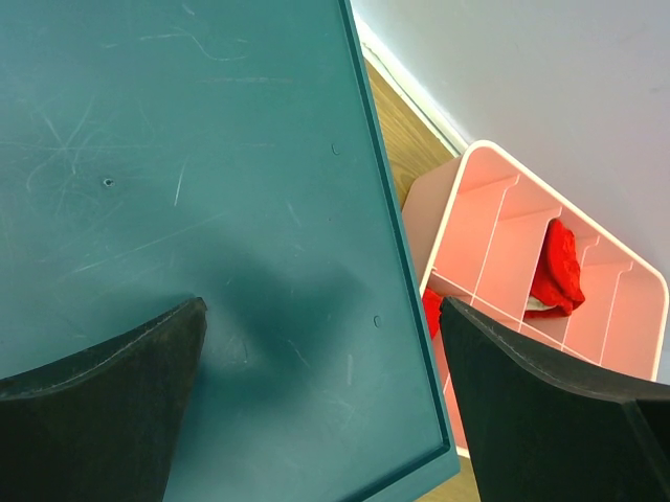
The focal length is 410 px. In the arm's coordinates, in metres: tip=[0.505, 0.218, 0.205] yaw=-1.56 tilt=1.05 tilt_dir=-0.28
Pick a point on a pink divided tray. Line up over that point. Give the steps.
Pink divided tray: pixel (477, 213)
Where the gripper would land: (297, 306)
Offset right in the picture ≈ 0.218 m
Offset up in the picture ≈ 0.080 m
Picture right, in the arm's axes = (cos(yaw), sin(yaw)) = (cos(-1.56), sin(-1.56)) = (0.011, -1.000)
Picture up, in the arm's axes = (-sin(yaw), cos(yaw)) = (1.000, 0.011)
Move = offset right × picture right + offset up × picture up = 0.218 × (0.011, -1.000) + 0.080 × (1.000, 0.011) = (0.082, -0.217) m
New position = tip + move = (0.505, 0.218) + (0.082, -0.217) = (0.587, 0.001) m
Length of the move = √(0.082² + (-0.217)²) = 0.232 m
Lined up already (within 0.02 m)? 0.232 ≥ 0.02, so no
